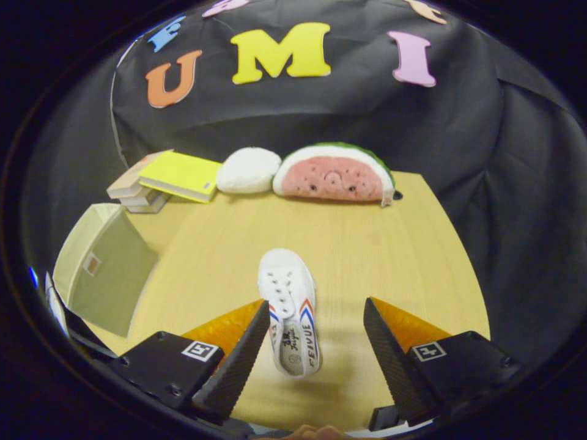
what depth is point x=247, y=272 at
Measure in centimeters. Somewhere near 33.2 cm.
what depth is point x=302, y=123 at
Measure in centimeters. Somewhere near 60.4 cm.
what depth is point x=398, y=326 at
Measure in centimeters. Somewhere near 9.0 cm.
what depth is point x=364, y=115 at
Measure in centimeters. Somewhere near 55.0 cm.
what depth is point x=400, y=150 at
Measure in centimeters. Somewhere near 60.7 cm.
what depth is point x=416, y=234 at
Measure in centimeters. Somewhere near 38.1 cm.
